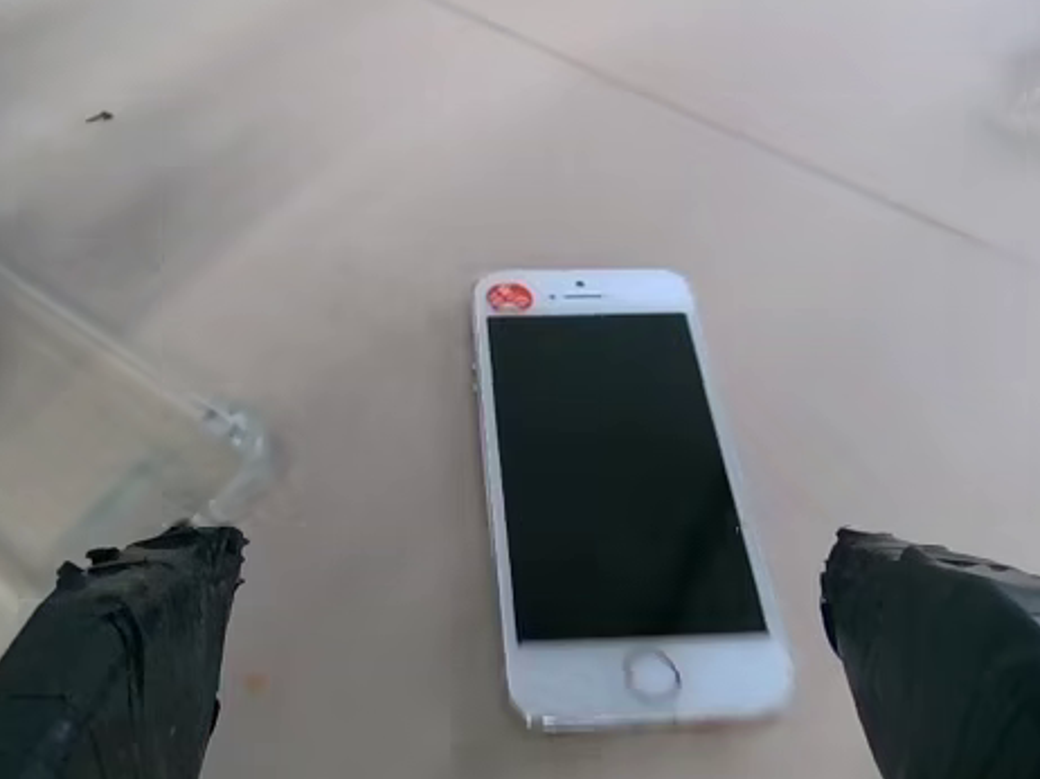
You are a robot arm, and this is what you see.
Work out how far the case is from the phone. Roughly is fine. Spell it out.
One hundred thirty millimetres

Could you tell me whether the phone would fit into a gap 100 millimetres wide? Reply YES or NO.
YES

